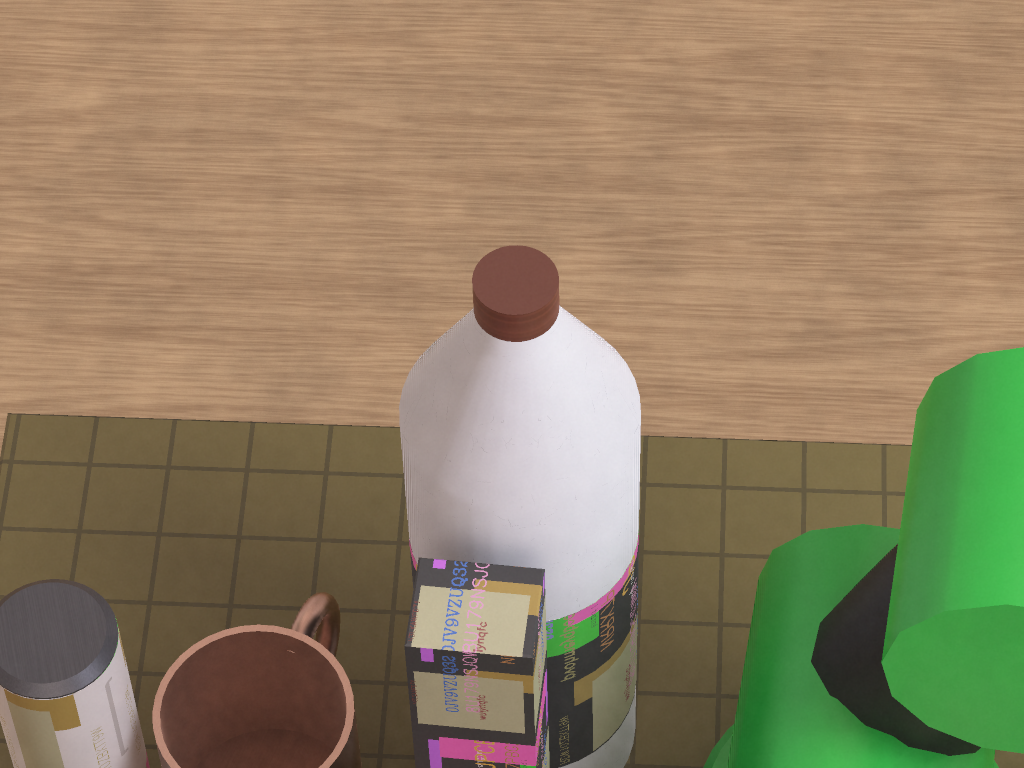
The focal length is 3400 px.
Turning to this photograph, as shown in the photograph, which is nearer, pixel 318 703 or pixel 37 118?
pixel 318 703

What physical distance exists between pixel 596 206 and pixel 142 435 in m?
1.02

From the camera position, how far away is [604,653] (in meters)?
1.31

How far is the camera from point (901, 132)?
8.303 ft

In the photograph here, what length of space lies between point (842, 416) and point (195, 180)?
516mm

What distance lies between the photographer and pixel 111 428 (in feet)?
4.97

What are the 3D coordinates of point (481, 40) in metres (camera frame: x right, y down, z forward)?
(-0.023, -0.262, 2.591)

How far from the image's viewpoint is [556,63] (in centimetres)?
257.7

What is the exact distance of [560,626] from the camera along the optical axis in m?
1.28

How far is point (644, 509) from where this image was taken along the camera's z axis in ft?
4.87

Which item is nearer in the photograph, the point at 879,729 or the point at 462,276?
the point at 879,729

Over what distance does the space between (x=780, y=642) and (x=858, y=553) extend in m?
0.04

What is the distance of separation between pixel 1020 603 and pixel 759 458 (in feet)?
1.29

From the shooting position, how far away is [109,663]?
129.5 centimetres

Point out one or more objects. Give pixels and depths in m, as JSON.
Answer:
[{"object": "mug", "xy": [261, 698], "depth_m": 1.400}]

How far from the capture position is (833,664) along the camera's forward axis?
4.063 feet

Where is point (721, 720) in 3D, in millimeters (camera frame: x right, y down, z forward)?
(88, 141, 1423)

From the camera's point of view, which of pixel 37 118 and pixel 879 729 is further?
pixel 37 118
